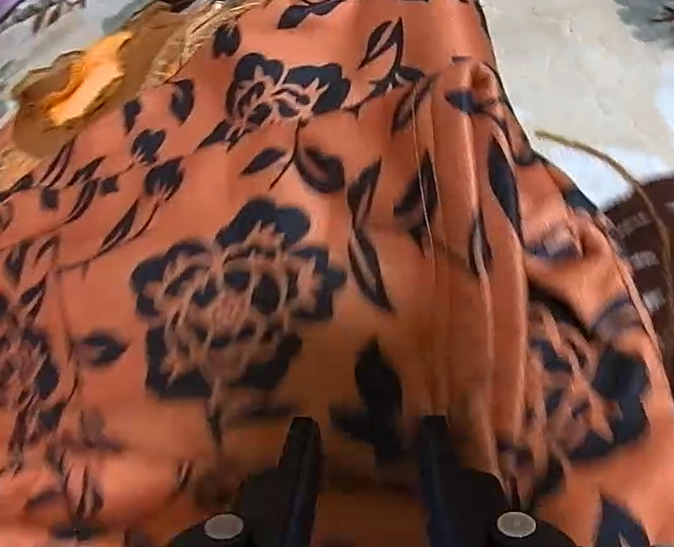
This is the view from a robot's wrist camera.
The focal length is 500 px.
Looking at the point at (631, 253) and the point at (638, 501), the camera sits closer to the point at (638, 501).
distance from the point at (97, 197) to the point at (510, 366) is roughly 7.7 inches
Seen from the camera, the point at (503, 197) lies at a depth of 5.0 inches.
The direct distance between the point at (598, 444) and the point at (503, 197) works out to 2.8 inches.
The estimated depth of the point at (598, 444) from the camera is 4.4 inches.
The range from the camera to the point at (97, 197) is 8.6 inches.
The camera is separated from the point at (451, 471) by 3.6 inches.
